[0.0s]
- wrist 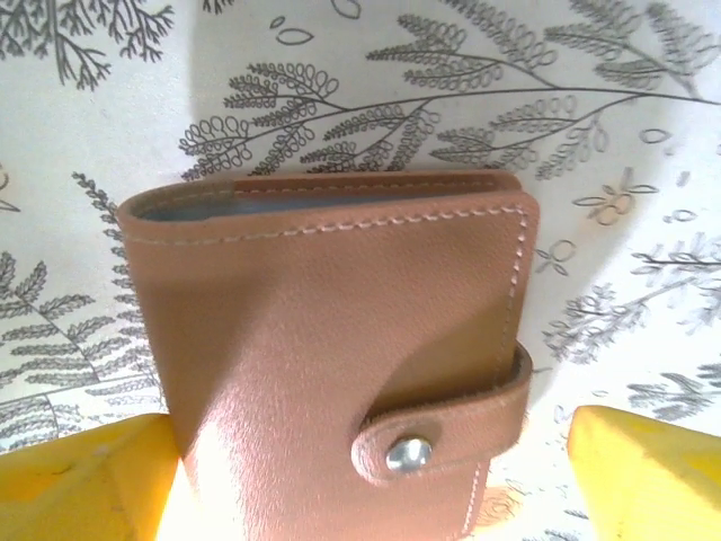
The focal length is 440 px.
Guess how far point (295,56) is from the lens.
~8 centimeters.
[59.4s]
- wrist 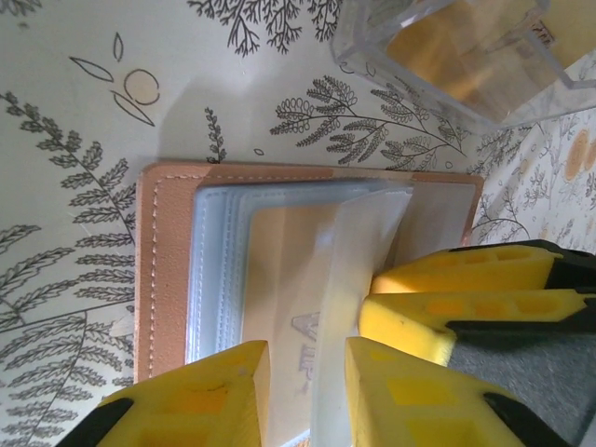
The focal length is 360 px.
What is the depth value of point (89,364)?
~9 centimeters.
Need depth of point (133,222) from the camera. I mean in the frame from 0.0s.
~7 centimeters.
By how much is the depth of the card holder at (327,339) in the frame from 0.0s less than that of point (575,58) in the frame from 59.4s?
6 centimeters.
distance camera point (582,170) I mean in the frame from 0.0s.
~10 centimeters.
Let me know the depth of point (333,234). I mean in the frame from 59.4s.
~12 centimeters.
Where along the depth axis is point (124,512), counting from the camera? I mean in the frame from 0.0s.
~8 centimeters.
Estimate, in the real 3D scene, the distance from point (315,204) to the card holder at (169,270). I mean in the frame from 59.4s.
~5 centimeters.
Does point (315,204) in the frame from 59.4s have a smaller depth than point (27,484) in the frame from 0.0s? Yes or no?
No.
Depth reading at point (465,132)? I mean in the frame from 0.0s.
~9 centimeters.
